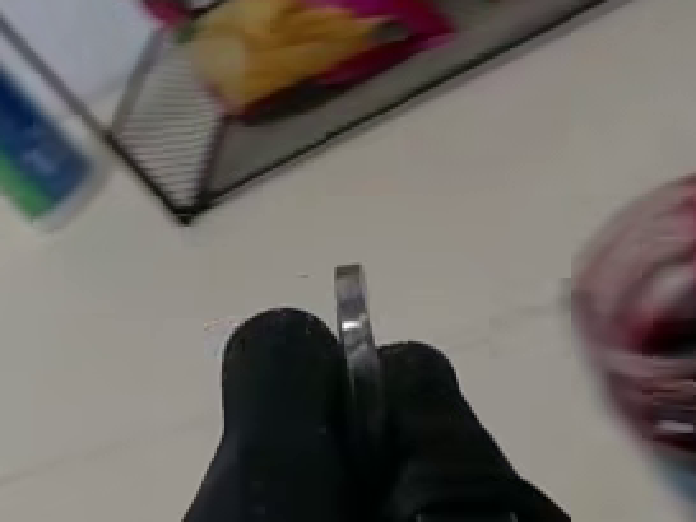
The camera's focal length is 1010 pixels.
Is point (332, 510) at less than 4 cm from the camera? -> No
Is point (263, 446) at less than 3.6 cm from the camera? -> No
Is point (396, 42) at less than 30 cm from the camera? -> No
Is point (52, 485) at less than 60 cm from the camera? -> Yes
